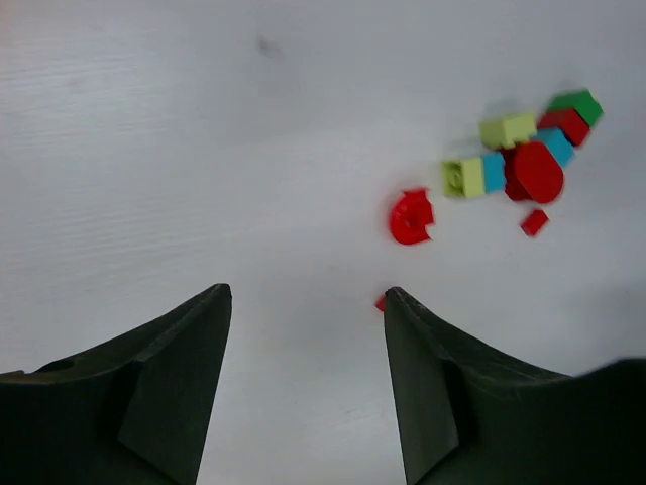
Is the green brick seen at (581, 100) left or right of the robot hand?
right

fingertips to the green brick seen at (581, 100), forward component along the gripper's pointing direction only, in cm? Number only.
23.6

